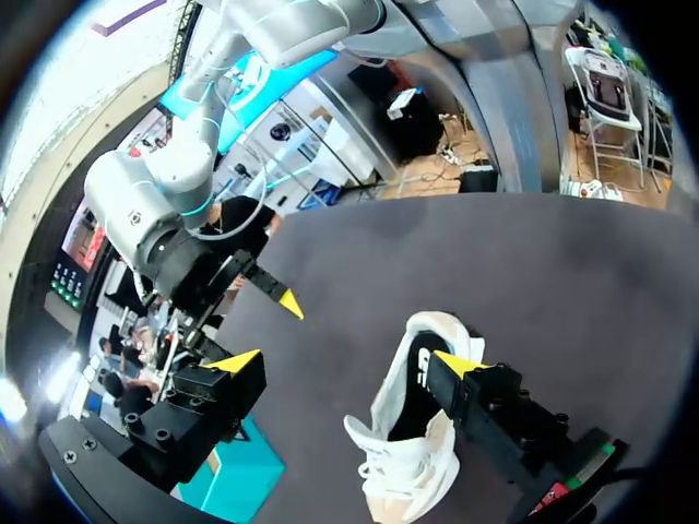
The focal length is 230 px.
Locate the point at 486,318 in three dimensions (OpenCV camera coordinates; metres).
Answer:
(0.193, 0.071, 0.274)

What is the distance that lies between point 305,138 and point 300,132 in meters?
0.192

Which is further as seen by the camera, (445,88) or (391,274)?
(445,88)

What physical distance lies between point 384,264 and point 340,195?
7.097 ft

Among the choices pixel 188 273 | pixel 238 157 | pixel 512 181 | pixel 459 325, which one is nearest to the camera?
pixel 188 273

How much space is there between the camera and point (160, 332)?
5.453 ft

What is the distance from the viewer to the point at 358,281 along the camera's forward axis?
477 millimetres

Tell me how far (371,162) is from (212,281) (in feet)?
6.569

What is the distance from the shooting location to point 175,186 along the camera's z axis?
0.815 ft

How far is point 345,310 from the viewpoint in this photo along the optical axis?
45.3cm

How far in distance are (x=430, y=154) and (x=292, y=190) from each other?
251.7 cm

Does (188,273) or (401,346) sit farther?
(401,346)

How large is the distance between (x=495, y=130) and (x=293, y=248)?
75.3 cm

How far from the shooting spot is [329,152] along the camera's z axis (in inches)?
74.28

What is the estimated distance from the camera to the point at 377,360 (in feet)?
1.144

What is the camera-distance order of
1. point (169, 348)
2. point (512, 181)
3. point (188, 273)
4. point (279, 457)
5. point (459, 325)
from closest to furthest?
1. point (188, 273)
2. point (459, 325)
3. point (279, 457)
4. point (512, 181)
5. point (169, 348)

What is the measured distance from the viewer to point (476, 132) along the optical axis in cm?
58.4

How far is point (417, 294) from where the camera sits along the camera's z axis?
0.370 meters

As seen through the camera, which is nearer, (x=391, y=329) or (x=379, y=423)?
(x=379, y=423)

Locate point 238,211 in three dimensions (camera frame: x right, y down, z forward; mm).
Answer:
(-650, -336, 1247)

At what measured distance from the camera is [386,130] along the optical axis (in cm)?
177.1

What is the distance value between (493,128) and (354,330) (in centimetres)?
68.0

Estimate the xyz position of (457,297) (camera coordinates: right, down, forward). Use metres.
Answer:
(0.167, 0.046, 0.322)
